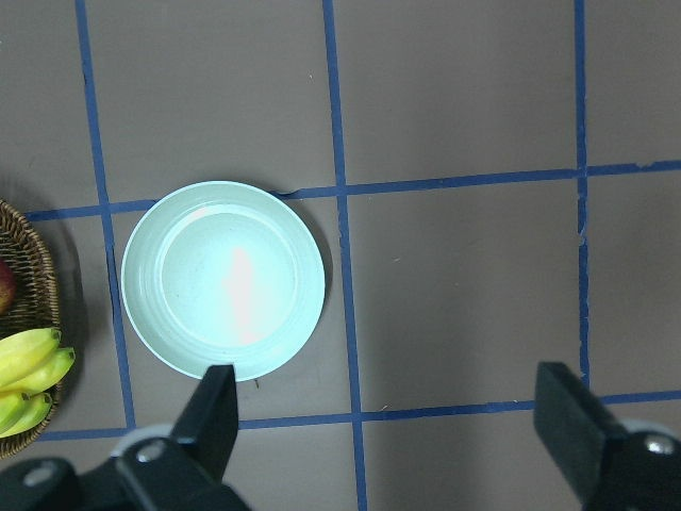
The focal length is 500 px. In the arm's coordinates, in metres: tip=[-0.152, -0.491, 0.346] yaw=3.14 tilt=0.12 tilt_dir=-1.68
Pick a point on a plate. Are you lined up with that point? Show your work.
Plate: pixel (223, 272)
Where the gripper would land: (364, 262)
Error right in the image ~ -0.141 m
Error up in the image ~ -0.007 m
Image right, in the arm's axes = (cos(yaw), sin(yaw)) = (cos(3.14), sin(3.14)) = (-1.000, 0.002)
Image up, in the arm's axes = (-sin(yaw), cos(yaw)) = (-0.002, -1.000)
Move = error right * image right + error up * image up = -0.141 * (-1.000, 0.002) + (-0.007) * (-0.002, -1.000) = (0.141, 0.007) m
Goal = tip + move = (-0.152, -0.491) + (0.141, 0.007) = (-0.011, -0.484) m
Distance to move = sqrt(0.141**2 + 0.007**2) = 0.141 m
Lined up (within 0.02 m)? 0.141 >= 0.02, so no
